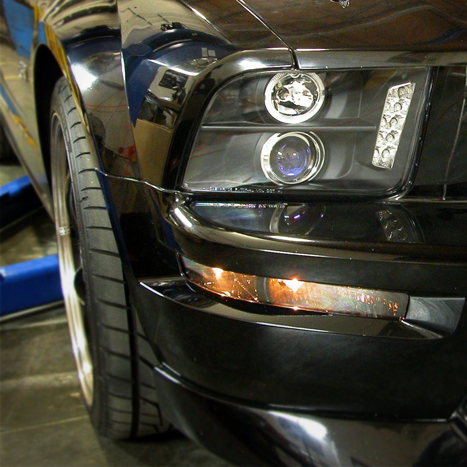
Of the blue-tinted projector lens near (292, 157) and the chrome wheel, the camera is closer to the blue-tinted projector lens.
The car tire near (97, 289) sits 1.76 m from the camera.
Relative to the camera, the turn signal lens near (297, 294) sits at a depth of 1.53 m.
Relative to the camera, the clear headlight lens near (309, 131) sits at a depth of 1.59 m.
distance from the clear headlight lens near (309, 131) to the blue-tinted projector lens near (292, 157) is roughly 0.05 m
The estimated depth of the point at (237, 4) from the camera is 1.63 m.
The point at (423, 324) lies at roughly 1.51 m from the camera.
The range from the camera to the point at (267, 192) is 1.59 m.
